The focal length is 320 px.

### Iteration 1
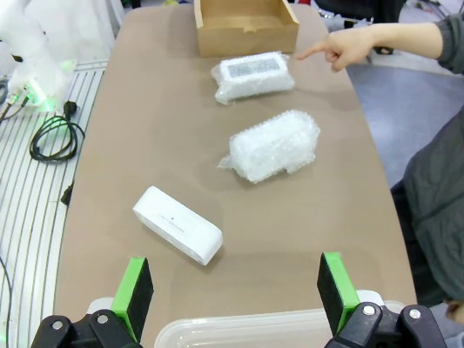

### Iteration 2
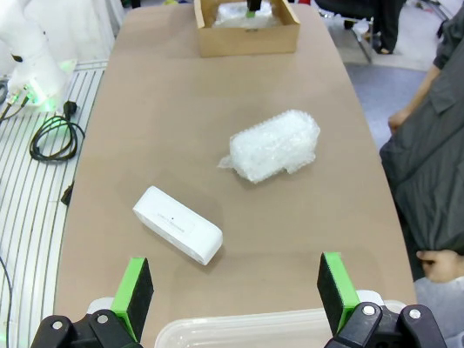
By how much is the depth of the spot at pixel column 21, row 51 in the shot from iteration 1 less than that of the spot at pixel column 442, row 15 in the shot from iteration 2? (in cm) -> 212 centimetres
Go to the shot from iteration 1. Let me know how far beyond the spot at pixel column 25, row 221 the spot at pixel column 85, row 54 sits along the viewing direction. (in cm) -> 127 centimetres
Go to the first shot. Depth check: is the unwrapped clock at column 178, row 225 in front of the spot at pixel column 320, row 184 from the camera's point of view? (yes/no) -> Yes
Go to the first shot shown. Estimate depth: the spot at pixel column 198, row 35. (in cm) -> 69 centimetres
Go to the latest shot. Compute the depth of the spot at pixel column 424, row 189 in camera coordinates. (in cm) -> 61 centimetres
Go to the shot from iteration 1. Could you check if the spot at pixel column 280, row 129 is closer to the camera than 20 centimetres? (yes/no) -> No
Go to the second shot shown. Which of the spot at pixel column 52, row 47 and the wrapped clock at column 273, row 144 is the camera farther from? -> The spot at pixel column 52, row 47
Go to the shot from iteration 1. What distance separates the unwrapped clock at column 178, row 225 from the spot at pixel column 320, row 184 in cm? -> 27 centimetres
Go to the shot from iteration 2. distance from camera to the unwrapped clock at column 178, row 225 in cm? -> 44 centimetres
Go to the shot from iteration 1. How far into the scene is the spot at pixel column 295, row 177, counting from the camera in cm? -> 57 centimetres
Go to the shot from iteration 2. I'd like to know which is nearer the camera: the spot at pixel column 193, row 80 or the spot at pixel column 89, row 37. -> The spot at pixel column 193, row 80
